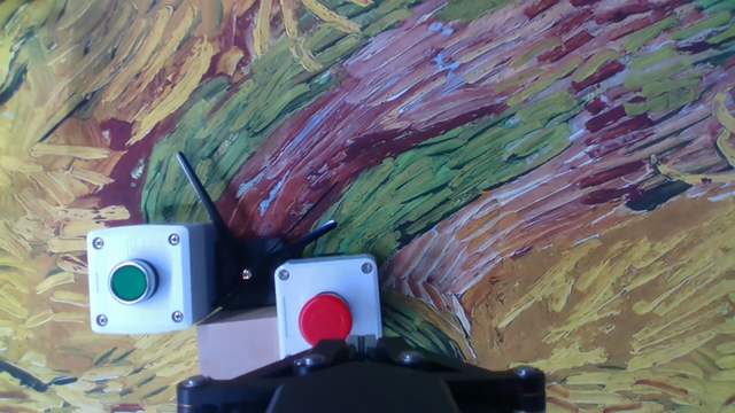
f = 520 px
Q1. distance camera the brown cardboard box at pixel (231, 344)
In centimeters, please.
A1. 37.0

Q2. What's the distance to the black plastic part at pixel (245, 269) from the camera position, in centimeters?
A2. 40.3

